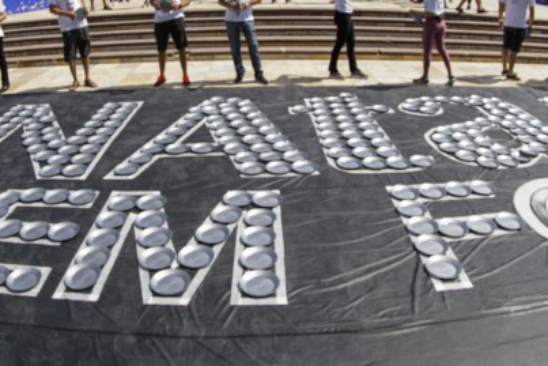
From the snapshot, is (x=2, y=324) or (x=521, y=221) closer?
(x=2, y=324)

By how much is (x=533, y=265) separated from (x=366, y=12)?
10.0 metres

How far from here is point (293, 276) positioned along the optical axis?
4069 millimetres

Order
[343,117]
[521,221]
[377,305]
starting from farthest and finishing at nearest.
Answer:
[343,117]
[521,221]
[377,305]

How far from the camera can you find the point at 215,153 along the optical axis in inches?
248

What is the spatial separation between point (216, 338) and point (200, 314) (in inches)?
11.2

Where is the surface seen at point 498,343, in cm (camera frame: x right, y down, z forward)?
(159, 114, 332)

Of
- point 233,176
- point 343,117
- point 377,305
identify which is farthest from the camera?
point 343,117

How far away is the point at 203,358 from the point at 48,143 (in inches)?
184

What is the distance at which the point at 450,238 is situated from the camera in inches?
176

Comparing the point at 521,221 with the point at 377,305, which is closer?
the point at 377,305

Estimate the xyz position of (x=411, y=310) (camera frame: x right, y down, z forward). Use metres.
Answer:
(1.05, 0.97, 3.63)

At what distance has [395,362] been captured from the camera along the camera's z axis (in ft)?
10.6

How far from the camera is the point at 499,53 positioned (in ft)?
37.7

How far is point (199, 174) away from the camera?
5789 mm

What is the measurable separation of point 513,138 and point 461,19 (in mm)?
7325

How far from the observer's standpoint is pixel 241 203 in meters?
5.15

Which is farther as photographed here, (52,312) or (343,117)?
(343,117)

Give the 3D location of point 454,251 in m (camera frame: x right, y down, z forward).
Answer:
(1.66, 0.62, 4.31)

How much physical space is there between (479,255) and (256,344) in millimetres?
2179

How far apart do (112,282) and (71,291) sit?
0.31 metres

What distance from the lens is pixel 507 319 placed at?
353cm

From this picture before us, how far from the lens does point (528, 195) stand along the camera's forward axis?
16.9ft
